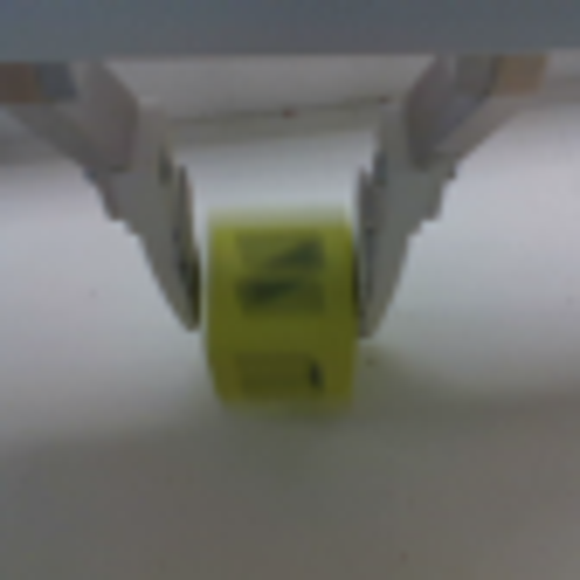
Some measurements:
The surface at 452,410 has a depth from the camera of 0.184m.
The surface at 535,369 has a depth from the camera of 0.189m.
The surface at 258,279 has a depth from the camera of 0.173m.
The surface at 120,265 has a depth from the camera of 0.223m.
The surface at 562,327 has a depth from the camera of 0.195m.
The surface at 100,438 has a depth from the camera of 0.190m.
